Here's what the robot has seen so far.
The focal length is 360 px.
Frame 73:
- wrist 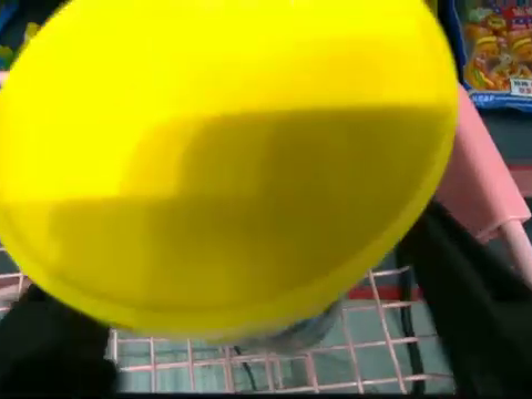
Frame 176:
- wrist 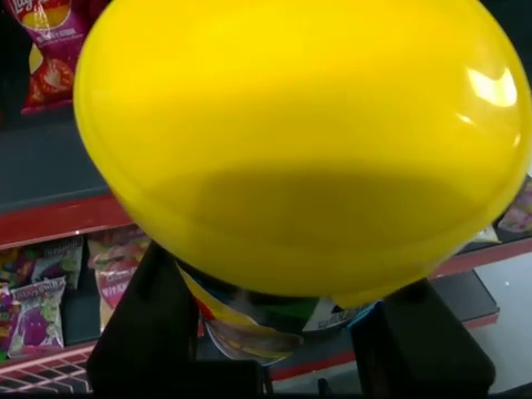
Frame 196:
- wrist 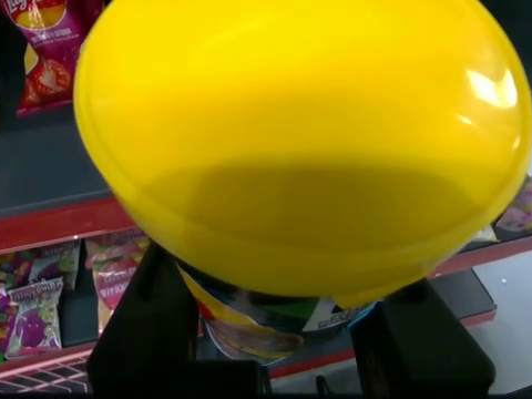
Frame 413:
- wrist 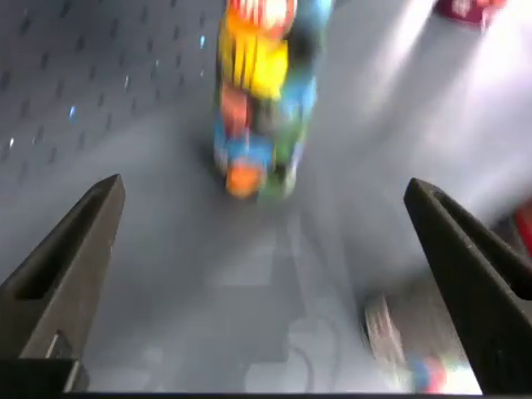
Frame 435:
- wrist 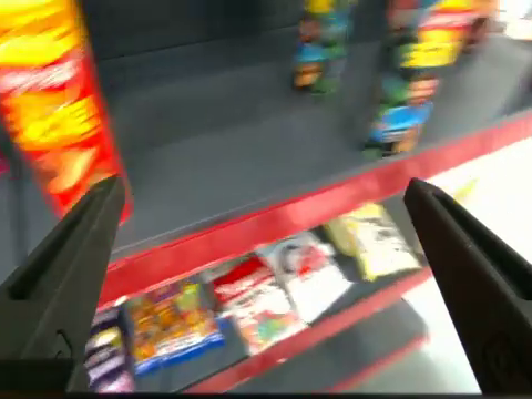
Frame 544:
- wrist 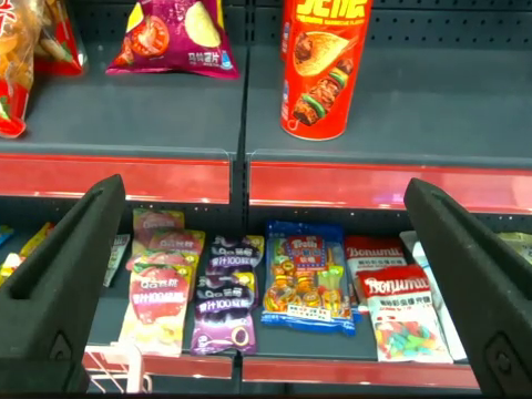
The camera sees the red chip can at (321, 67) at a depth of 306 mm.
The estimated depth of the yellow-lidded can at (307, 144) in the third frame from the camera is 53 mm.
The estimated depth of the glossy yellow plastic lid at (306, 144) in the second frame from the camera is 52 mm.
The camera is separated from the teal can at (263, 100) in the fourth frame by 191 mm.
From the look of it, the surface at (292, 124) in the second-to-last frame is 470 mm from the camera.
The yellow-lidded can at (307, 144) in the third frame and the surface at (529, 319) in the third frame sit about 1556 mm from each other.
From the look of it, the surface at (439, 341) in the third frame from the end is 231 mm from the camera.
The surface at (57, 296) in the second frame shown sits 690 mm from the camera.
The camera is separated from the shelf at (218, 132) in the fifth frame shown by 450 mm.
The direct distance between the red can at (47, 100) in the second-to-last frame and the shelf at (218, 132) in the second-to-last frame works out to 240 mm.
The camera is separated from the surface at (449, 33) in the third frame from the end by 402 mm.
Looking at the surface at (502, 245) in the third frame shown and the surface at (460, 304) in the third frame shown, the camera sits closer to the surface at (502, 245) in the third frame shown.
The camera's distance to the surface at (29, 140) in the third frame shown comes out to 433 mm.
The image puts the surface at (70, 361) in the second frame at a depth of 668 mm.
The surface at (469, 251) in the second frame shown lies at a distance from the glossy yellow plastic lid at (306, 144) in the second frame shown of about 883 mm.
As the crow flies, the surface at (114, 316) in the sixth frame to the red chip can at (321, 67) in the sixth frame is 560 mm.
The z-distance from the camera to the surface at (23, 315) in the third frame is 668 mm.
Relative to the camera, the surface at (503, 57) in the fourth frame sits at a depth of 388 mm.
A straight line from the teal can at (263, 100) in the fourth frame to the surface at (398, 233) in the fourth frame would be 147 mm long.
